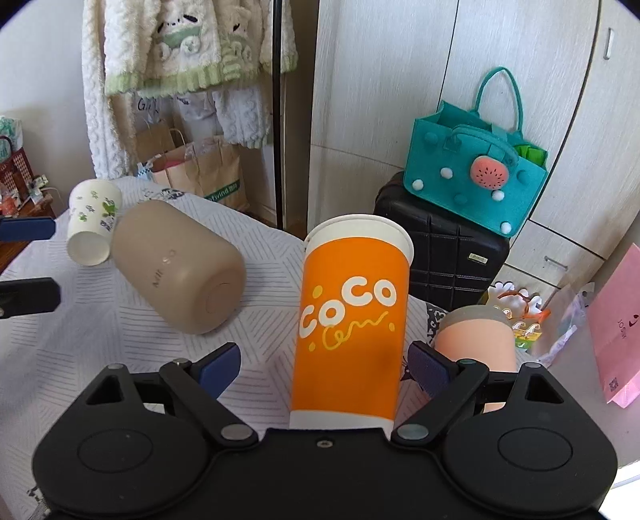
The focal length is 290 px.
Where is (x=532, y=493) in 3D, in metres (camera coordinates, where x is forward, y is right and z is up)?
(0.032, 0.037, -0.038)

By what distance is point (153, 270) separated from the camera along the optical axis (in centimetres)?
17.9

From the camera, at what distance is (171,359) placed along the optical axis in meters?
0.20

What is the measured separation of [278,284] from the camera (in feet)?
0.86

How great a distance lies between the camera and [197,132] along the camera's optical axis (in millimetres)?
1211

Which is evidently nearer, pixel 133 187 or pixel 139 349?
pixel 139 349

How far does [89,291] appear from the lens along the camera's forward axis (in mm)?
236

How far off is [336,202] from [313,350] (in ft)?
2.90

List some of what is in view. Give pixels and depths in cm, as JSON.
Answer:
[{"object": "orange cup", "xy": [352, 319], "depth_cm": 16.2}, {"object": "pink cup", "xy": [473, 340], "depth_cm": 17.3}]

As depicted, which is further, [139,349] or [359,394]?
[139,349]

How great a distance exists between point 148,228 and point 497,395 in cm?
23.0

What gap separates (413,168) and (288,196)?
75.2 centimetres

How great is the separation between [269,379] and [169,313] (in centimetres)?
8.5

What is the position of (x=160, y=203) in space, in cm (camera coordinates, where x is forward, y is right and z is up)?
(21.7, -13.5, 6.3)

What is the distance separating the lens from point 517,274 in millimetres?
857

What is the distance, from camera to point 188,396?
67 mm

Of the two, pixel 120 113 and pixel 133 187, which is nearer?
pixel 133 187

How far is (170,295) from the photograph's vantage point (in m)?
0.18
